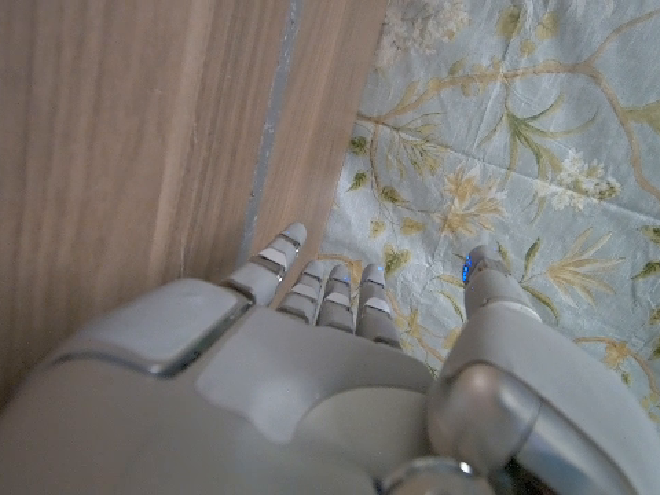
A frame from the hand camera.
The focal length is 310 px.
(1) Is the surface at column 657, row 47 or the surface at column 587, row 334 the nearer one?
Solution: The surface at column 657, row 47.
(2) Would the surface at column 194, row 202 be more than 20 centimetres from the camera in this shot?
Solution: Nope.
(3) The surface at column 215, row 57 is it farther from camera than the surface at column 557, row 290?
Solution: Nope.
